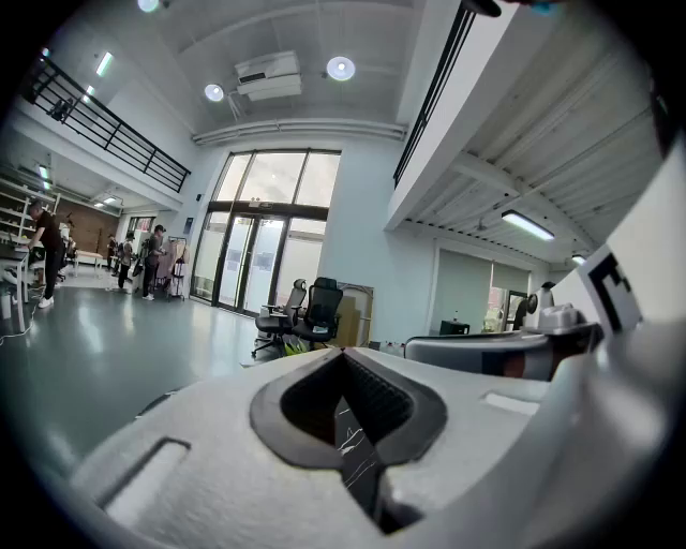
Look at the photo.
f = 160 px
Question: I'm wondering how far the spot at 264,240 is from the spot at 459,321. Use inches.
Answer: Roughly 190.9 inches

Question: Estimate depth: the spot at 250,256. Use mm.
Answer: Roughly 3556 millimeters

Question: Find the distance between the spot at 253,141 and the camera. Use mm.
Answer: Roughly 3510 millimeters

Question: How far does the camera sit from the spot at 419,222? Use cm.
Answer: Roughly 319.7 centimeters

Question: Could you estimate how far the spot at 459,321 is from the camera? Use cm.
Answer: Roughly 305.6 centimeters

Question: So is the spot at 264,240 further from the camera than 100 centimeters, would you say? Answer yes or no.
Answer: Yes

